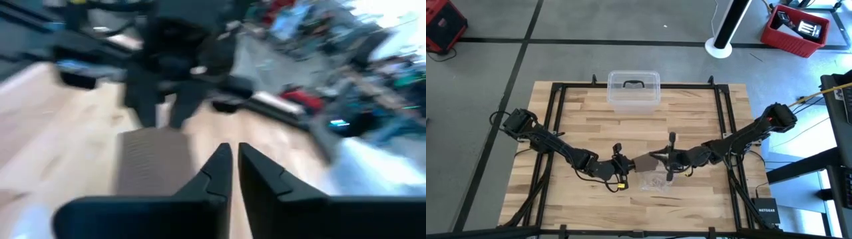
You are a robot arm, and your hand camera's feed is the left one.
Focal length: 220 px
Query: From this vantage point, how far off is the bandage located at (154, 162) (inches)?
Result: The bandage located at (154, 162) sits about 6.3 inches away.
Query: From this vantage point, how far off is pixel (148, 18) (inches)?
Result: Pixel (148, 18) sits about 7.2 inches away.
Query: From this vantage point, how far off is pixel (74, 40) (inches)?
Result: Pixel (74, 40) sits about 6.7 inches away.
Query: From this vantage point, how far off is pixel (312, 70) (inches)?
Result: Pixel (312, 70) sits about 176.2 inches away.
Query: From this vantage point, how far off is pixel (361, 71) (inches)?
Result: Pixel (361, 71) sits about 131.9 inches away.
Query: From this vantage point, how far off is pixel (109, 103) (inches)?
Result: Pixel (109, 103) sits about 16.4 inches away.
